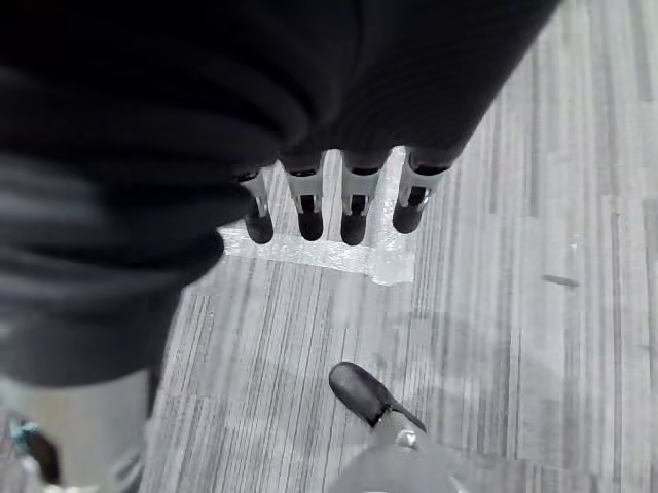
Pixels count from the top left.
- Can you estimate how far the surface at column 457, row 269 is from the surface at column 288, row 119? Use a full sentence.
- The segment joining the surface at column 288, row 119 and the surface at column 457, row 269 has a length of 22.8 inches.
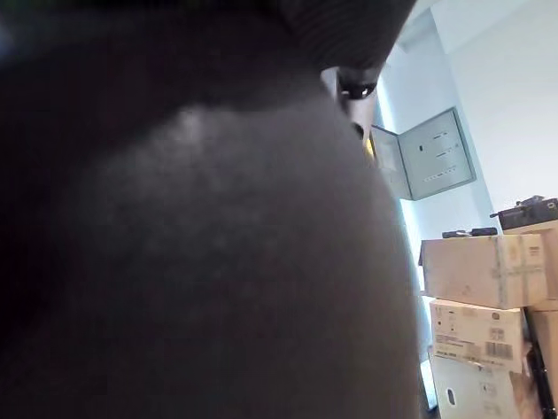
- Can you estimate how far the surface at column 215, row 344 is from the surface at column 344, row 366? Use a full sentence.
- The segment joining the surface at column 344, row 366 and the surface at column 215, row 344 has a length of 1.0 inches.
